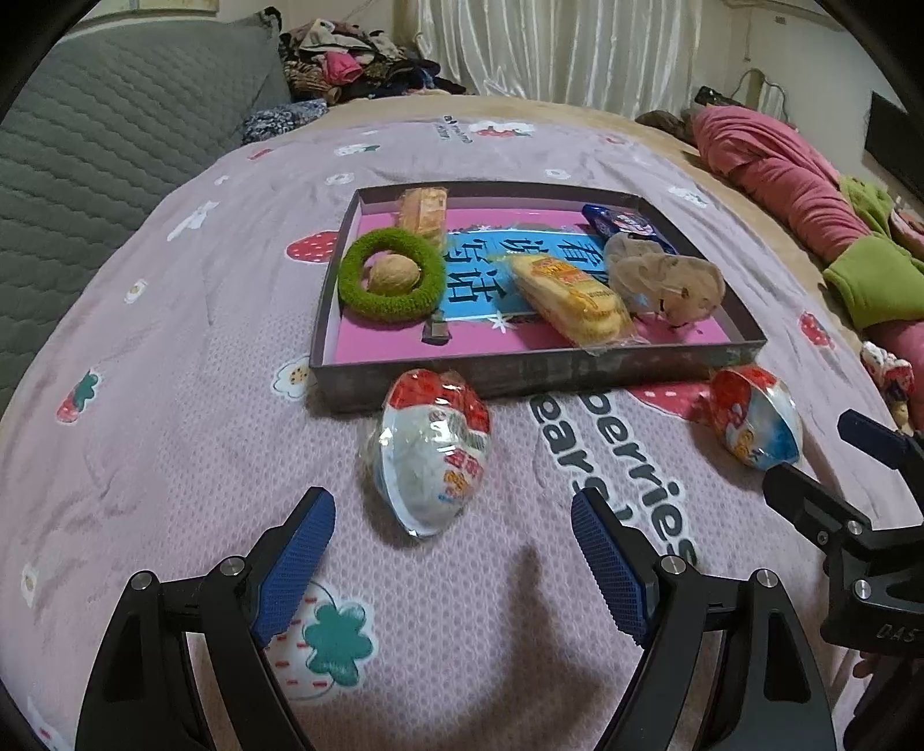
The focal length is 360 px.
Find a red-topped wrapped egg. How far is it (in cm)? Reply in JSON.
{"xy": [431, 448], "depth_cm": 12.8}
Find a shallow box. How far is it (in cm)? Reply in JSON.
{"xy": [520, 376], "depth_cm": 18.2}
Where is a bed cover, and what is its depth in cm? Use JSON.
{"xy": [174, 416], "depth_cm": 17.0}
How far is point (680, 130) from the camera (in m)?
0.984
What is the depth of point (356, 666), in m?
0.105
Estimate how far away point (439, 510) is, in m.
0.129
